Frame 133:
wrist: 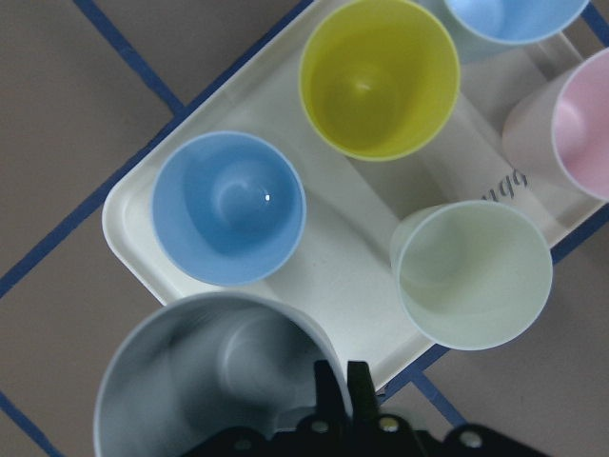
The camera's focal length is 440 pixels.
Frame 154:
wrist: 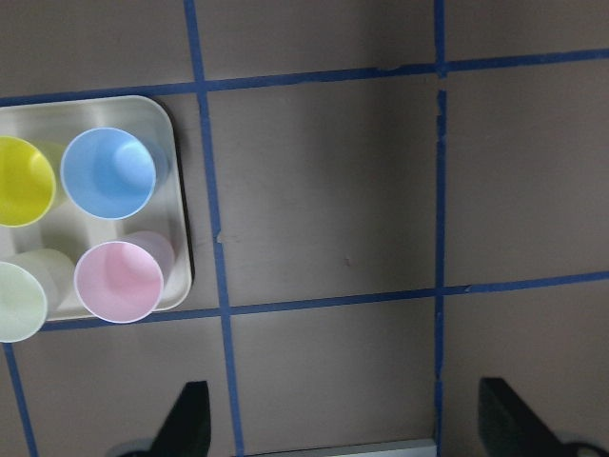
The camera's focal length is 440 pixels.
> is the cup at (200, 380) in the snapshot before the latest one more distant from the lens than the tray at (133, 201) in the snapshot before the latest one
Nope
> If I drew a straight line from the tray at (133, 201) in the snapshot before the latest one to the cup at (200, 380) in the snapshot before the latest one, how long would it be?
approx 13.4 cm
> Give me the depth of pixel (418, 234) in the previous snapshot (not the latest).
About 27.6 cm.
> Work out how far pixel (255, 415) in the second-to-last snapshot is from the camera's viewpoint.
Roughly 20.0 cm.
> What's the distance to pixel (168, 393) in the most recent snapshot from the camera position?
Close to 51.1 cm.
